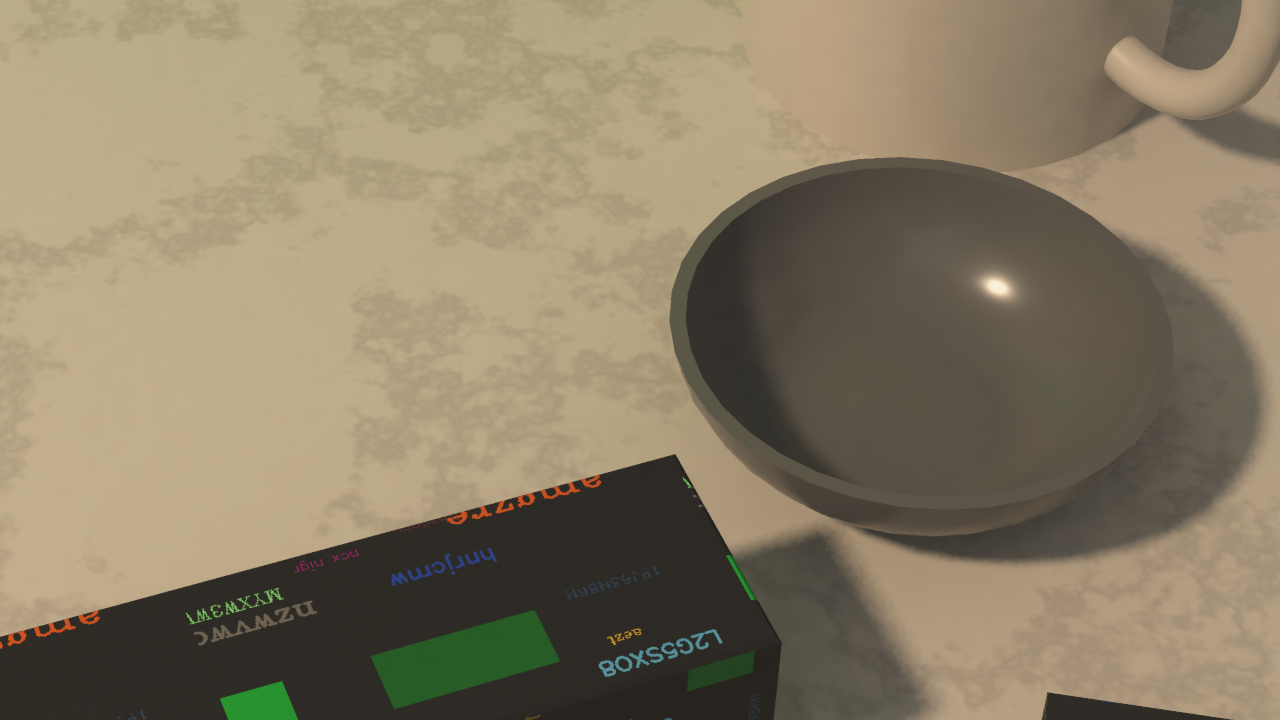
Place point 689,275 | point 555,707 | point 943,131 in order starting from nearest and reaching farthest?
point 555,707 < point 689,275 < point 943,131

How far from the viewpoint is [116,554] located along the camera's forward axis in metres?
0.57

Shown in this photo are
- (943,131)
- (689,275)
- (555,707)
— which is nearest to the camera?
(555,707)

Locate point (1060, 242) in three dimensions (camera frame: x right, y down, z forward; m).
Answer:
(0.081, -0.023, 0.608)

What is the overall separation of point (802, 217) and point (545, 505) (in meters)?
0.11

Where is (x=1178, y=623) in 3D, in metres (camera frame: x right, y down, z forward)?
(0.097, 0.047, 0.569)

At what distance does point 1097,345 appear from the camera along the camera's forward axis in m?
0.60

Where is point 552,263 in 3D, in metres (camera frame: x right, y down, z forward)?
(-0.017, -0.019, 0.630)

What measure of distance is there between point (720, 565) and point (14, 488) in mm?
142

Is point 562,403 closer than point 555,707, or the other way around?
point 555,707

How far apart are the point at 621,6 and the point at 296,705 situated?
9.35 inches

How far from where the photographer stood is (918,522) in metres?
0.55

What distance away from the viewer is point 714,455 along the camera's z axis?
1.949ft

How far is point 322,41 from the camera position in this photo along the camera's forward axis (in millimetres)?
676

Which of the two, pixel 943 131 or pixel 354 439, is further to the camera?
pixel 943 131

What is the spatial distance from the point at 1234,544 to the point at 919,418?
63mm

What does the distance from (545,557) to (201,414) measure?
10.3 cm

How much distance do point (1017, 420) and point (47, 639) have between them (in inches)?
7.61

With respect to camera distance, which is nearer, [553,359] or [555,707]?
[555,707]

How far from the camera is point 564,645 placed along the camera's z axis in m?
0.51

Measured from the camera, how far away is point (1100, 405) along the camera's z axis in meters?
0.59

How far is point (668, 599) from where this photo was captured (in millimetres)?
516

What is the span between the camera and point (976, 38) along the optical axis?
24.76 inches
